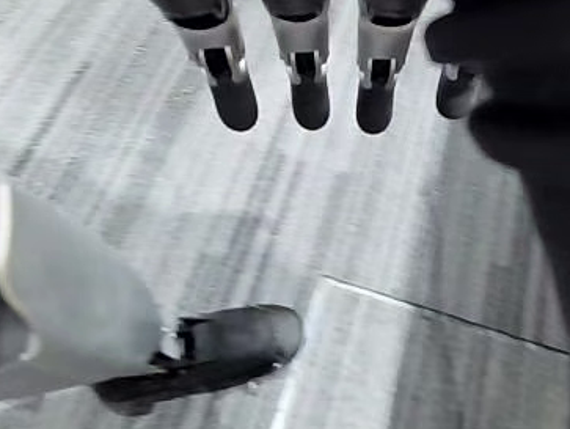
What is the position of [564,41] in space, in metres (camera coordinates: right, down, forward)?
(0.032, -0.020, 0.050)

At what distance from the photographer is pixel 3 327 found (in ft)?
0.46

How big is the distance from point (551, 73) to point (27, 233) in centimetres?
13.8

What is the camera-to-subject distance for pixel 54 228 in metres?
0.16

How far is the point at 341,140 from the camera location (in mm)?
512

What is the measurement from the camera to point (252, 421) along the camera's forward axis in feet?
1.46

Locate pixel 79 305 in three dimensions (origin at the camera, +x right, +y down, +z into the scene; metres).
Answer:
(-0.068, 0.030, 0.172)

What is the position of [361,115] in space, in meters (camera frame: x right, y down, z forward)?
(0.031, -0.040, 0.185)

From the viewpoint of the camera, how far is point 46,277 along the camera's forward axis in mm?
151

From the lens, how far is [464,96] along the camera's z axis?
164mm

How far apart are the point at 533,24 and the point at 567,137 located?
0.01 metres

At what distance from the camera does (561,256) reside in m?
0.07

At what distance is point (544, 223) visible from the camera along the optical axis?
0.07 metres

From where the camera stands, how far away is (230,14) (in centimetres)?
12.5
